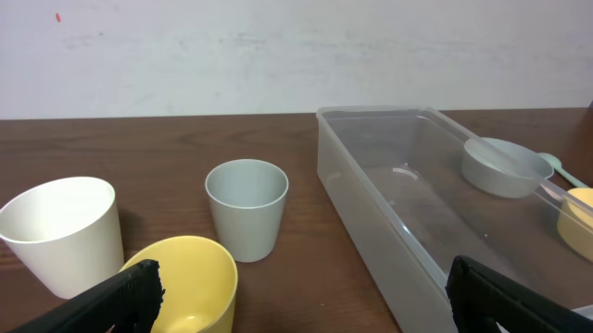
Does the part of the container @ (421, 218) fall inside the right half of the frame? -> yes
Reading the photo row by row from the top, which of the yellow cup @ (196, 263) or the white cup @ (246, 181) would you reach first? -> the white cup
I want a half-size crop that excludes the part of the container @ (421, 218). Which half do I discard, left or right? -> right
